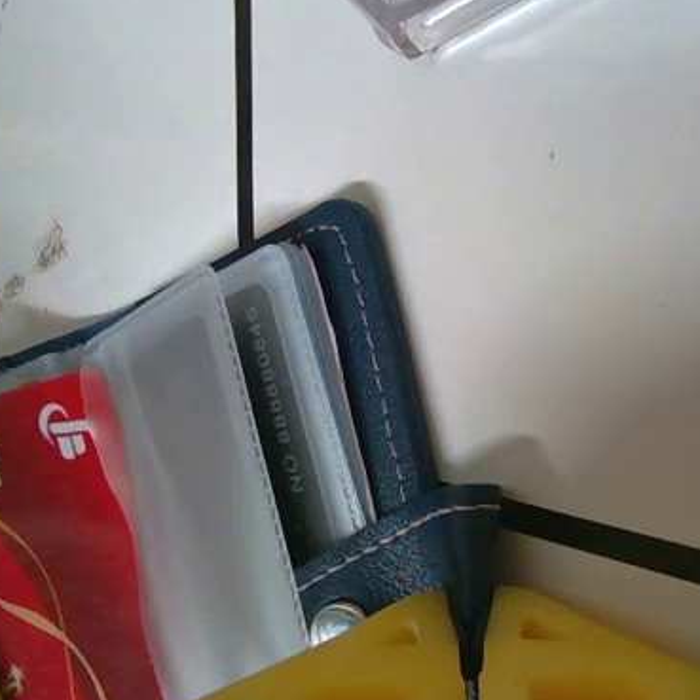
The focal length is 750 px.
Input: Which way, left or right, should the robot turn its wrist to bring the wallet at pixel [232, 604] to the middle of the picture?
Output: left
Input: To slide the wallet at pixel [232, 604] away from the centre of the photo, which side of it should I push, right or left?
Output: right
